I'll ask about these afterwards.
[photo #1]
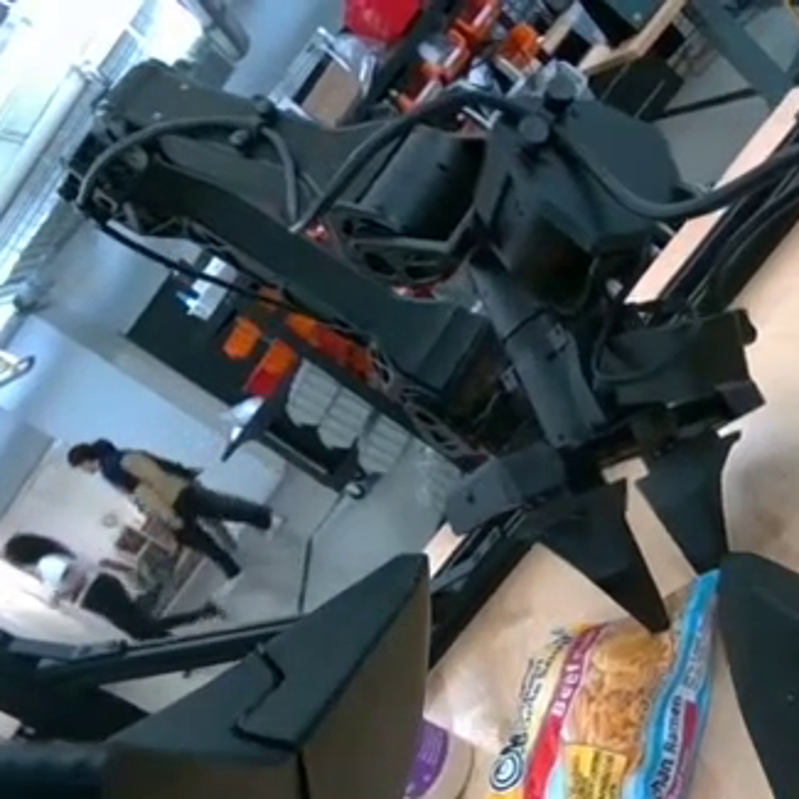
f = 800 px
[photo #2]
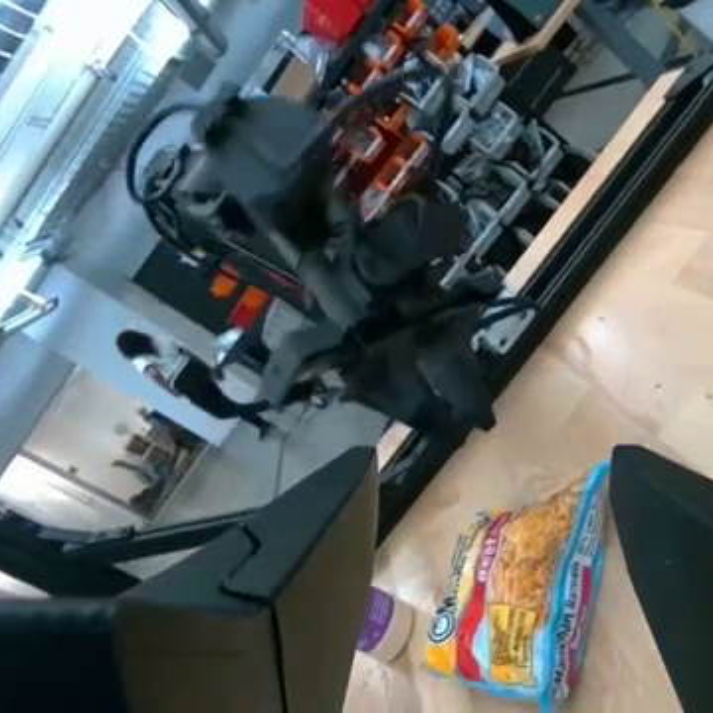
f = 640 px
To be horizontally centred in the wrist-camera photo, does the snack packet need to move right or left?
Left
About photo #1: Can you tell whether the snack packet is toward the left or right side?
Right
